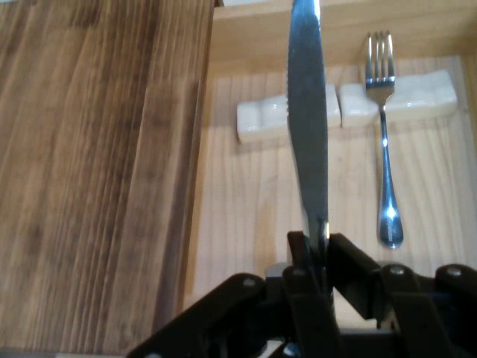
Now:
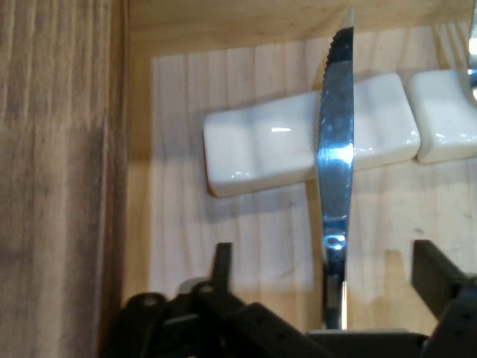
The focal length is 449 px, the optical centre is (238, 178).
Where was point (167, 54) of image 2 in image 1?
[222, 77]
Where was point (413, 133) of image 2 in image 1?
[337, 109]
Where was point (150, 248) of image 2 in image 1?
[205, 168]
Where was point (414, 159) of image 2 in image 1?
[340, 126]
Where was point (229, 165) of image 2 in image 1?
[248, 124]
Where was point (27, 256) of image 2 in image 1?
[168, 123]
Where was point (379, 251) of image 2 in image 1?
hidden
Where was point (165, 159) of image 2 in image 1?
[216, 127]
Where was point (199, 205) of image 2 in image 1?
[232, 148]
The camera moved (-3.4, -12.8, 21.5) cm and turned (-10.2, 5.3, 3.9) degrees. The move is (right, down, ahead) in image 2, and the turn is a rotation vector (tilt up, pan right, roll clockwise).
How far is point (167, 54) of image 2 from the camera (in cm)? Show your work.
Same point in image 1: (222, 77)
Lens distortion: small
Corrected for the turn = (222, 77) rotated by (10.2, -5.3, -3.9) degrees = (168, -10)
Parallax in y = -10 - 54 = -64 px
Pixels from centre = -10 - 178 = -188 px
Depth = (focal length * move down - pixels from centre * move ahead) / parallax = (449 * (-12.8) - (-188) * 21.5) / (-64) = (-5747.2 - (-4042)) / (-64) = -1705.2 / (-64) = 26.6 cm
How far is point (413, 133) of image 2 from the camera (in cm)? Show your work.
Same point in image 1: (337, 109)
Lens distortion: small
Corrected for the turn = (337, 109) rotated by (10.2, -5.3, -3.9) degrees = (290, 20)
Parallax in x = 290 - 413 = -123 px
Pixels from centre = 290 - 238 = 52 px
Depth = (focal length * move right - pixels from centre * move ahead) / parallax = (449 * (-3.4) - 52 * 21.5) / (-123) = (-1526.6 - 1118) / (-123) = -2644.6 / (-123) = 21.5 cm
